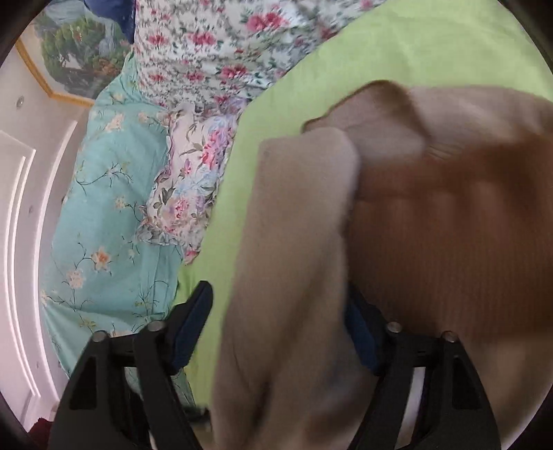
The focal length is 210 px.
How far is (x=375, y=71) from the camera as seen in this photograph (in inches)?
5.52

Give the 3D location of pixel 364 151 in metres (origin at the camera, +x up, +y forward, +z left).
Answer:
(0.061, 0.151, -0.071)

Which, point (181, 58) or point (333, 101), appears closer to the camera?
point (333, 101)

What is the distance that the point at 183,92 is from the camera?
0.422m

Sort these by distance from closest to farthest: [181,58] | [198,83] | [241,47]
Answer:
[241,47], [181,58], [198,83]

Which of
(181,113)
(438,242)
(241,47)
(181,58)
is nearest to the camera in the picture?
(438,242)

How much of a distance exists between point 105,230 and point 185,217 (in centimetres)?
25.5

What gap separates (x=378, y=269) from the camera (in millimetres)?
114

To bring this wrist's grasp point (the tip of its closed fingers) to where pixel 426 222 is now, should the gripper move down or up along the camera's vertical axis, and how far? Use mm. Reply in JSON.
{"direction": "up", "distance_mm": 39}

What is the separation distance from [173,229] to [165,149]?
245 millimetres

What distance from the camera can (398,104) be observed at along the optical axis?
0.110 meters

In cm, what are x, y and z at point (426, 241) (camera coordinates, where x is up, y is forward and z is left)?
(-0.7, 9.2, -8.1)

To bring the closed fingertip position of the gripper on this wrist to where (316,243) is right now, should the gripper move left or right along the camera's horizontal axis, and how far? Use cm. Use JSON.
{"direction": "right", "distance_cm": 2.0}

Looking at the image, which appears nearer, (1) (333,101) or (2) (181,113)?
(1) (333,101)

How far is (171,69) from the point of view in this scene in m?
0.325

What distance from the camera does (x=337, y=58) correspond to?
0.184 meters

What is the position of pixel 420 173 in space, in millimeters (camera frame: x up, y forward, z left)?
(33, 105, -89)

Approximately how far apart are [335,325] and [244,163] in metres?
0.336

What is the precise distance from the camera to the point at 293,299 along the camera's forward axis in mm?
99

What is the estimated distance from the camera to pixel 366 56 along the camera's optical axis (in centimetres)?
14.7

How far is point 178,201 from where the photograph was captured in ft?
1.662

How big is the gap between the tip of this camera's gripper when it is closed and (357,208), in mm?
75

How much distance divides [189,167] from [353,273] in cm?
47.4

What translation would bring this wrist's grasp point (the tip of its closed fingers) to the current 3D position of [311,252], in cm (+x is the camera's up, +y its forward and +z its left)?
(2.4, -2.6, -1.7)

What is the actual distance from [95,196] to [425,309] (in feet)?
2.240

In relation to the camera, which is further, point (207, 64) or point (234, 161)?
point (234, 161)

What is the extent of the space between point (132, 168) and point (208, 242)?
32.3cm
